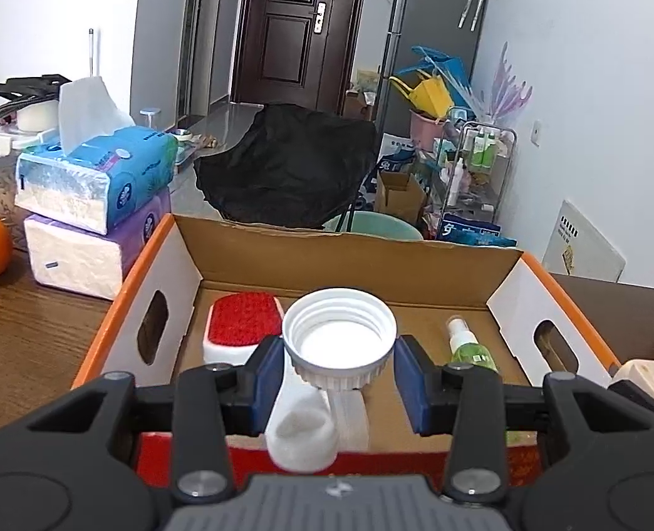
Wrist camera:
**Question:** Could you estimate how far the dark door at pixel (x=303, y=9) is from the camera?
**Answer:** Close to 3976 mm.

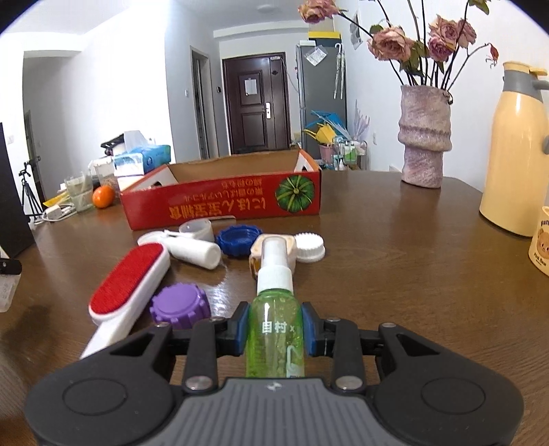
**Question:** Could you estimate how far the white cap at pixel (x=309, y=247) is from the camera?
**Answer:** Close to 276 mm.

